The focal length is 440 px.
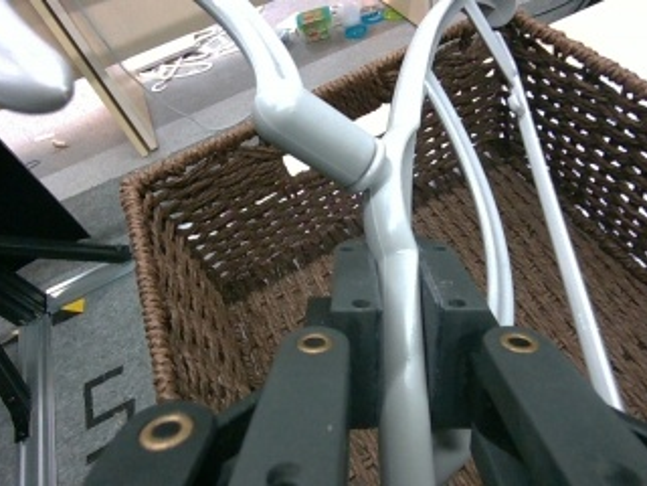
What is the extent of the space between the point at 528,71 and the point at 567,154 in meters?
0.059

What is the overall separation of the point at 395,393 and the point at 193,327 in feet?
0.549

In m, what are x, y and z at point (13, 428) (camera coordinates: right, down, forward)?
(-0.689, 0.412, 1.020)

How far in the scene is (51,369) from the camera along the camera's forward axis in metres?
1.142

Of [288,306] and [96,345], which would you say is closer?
[288,306]

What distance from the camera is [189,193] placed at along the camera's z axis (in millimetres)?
270

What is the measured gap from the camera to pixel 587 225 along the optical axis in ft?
0.943

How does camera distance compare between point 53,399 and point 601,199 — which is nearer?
point 601,199

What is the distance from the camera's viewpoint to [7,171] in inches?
42.48

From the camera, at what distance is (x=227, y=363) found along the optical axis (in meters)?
0.239

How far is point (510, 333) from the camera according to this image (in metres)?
0.072

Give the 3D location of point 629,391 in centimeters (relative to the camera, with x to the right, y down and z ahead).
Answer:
(16.9, 8.2, 22.9)

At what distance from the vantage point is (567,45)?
0.235 meters

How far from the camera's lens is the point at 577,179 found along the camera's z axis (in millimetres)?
277

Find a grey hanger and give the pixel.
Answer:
(385,193)

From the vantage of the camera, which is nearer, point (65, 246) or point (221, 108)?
point (65, 246)

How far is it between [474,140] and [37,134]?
2.214 meters

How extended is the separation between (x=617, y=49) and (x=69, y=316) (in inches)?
52.73
